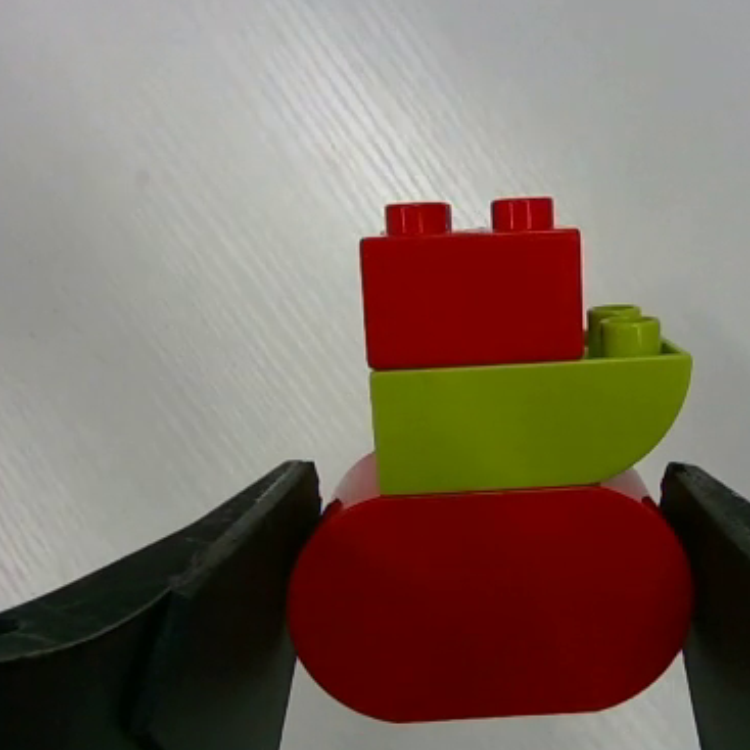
To back away from the lime green lego at column 546, row 424, should the gripper move toward the right or left side of the image?
A) left
B) right

A)

In image coordinates where y increases downward, which object has the smaller y value: the red lego at column 491, row 295 or the lime green lego at column 546, row 424?
A) the lime green lego
B) the red lego

B)

If the camera swivels sideways, in which direction, left or right, does the lime green lego at column 546, row 424 get centred before it is lost?
A) left
B) right

B)

